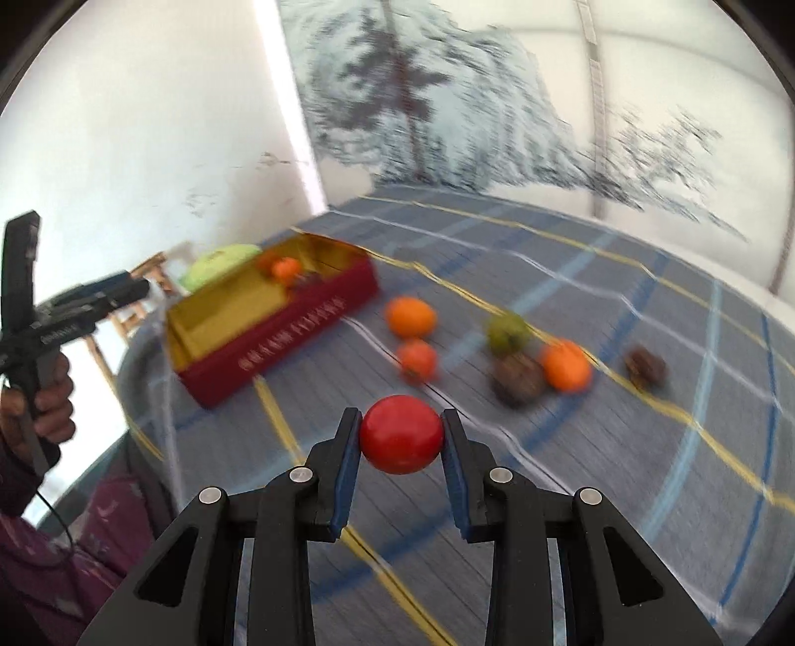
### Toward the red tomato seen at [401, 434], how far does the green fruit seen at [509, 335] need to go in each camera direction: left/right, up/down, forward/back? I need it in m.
left by 0.083 / down by 0.033 / back by 0.124

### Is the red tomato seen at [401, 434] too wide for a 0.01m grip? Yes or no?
yes

